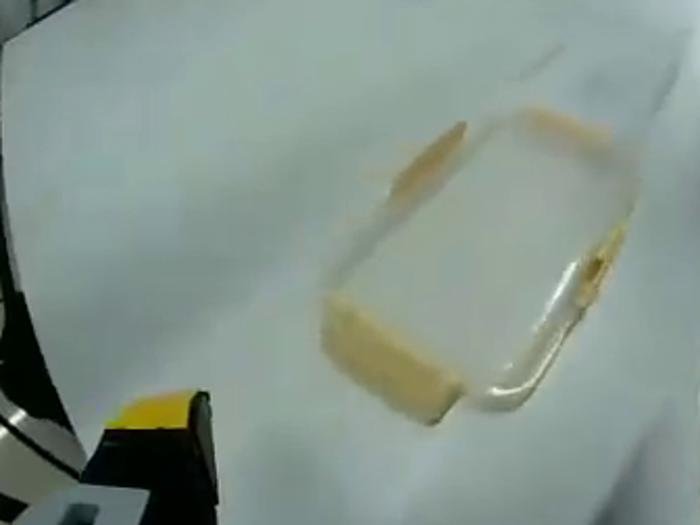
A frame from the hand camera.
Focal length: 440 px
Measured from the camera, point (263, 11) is 437 mm away.
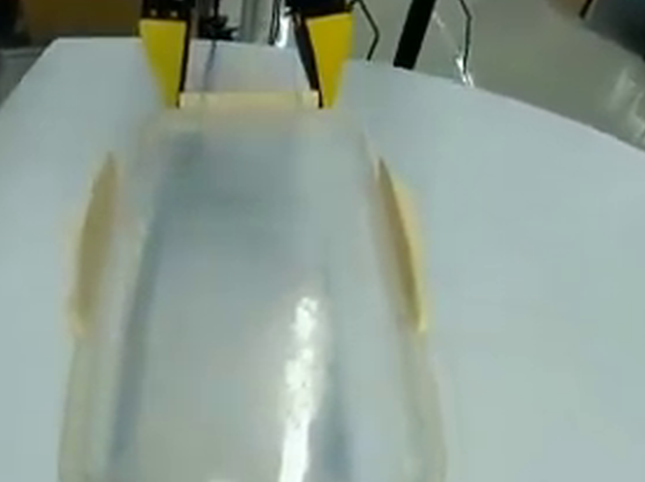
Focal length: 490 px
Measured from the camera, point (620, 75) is 3148 mm away.
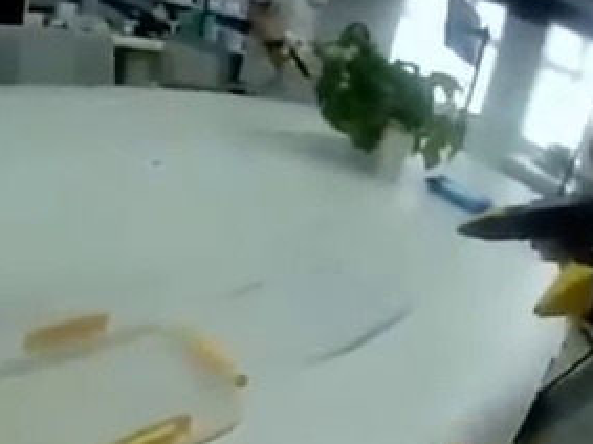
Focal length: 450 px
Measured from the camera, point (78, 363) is 256 mm away.
